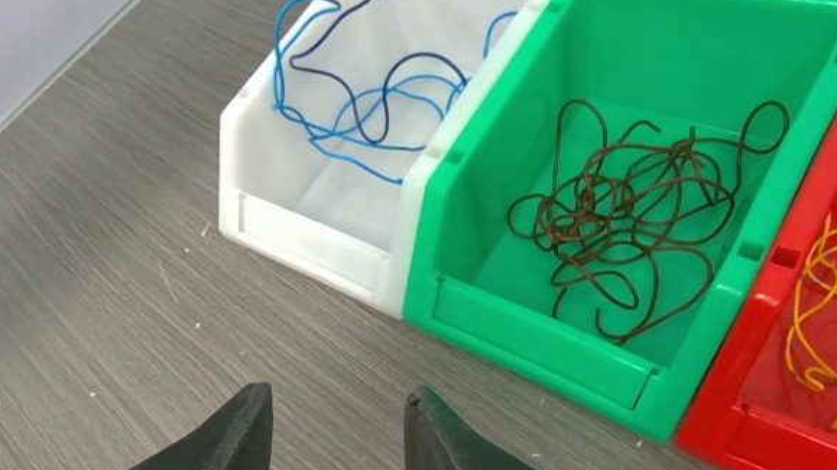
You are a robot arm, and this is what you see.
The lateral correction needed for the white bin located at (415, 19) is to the right.
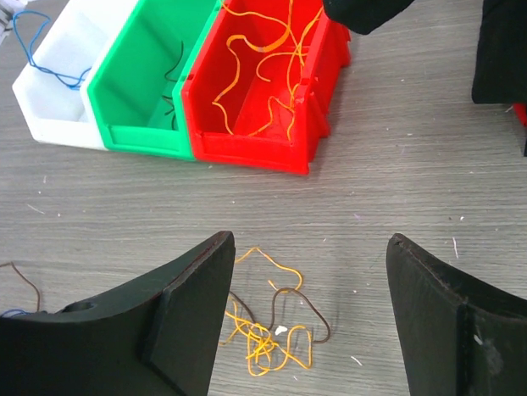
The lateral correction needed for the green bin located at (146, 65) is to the left.
